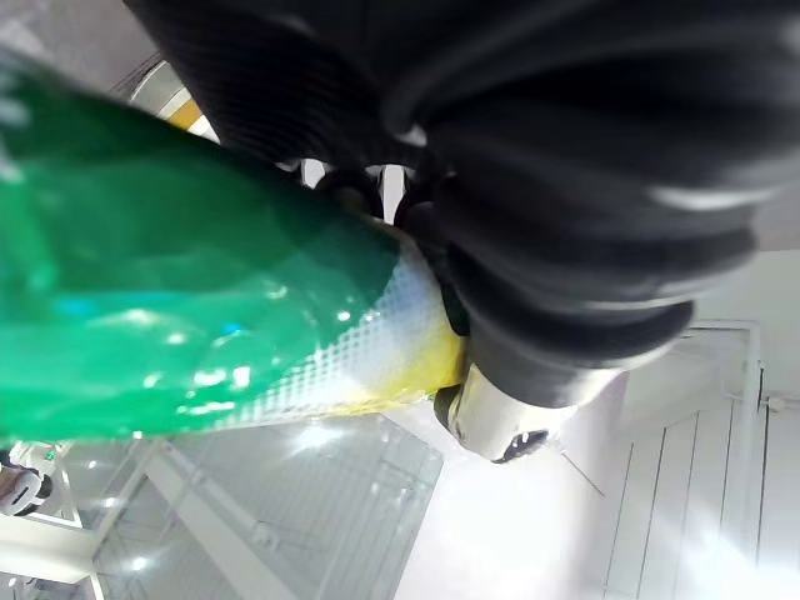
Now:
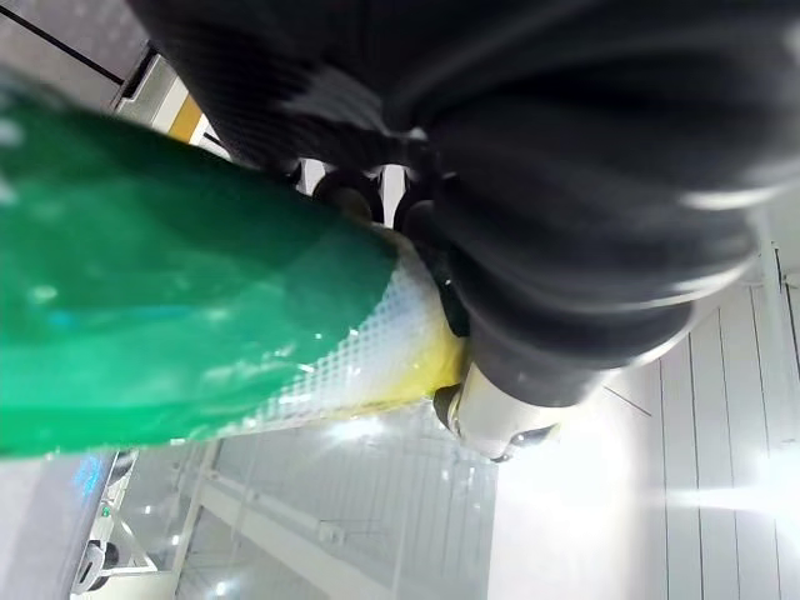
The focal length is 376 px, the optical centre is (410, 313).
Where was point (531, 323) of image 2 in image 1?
on the gripper
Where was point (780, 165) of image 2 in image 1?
on the gripper
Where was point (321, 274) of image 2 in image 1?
moved
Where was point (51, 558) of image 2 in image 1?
out of view
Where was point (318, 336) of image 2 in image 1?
moved
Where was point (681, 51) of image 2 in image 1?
on the gripper
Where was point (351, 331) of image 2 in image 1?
moved
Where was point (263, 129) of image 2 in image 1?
on the gripper
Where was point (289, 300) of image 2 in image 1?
moved
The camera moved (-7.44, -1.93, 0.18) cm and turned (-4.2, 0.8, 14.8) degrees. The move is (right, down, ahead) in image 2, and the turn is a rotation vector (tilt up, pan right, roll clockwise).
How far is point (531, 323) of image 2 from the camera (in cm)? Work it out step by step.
Same point in image 1: it moves with the camera, so can't triangulate
Estimated depth ≈ 6.5 cm
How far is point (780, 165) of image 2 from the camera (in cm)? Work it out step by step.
Same point in image 1: it moves with the camera, so can't triangulate
Estimated depth ≈ 4.0 cm
